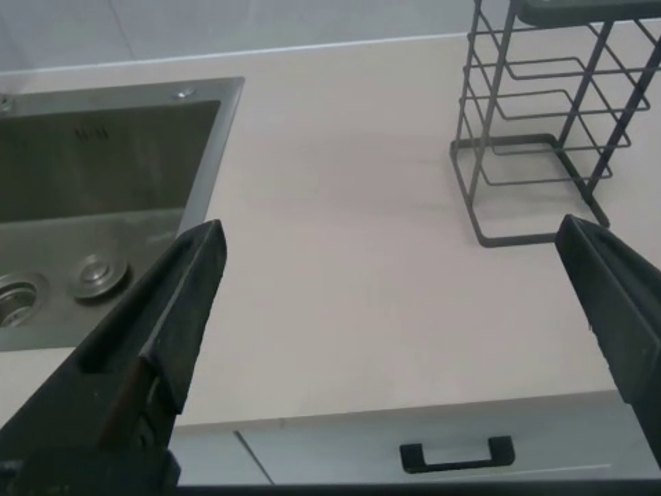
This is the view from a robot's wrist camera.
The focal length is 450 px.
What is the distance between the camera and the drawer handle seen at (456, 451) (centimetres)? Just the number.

42.2

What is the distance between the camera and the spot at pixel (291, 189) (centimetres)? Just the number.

48.3

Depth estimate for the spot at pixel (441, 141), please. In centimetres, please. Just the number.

52.0

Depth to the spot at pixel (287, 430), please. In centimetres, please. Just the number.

34.4

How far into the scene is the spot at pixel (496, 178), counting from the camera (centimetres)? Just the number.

46.2

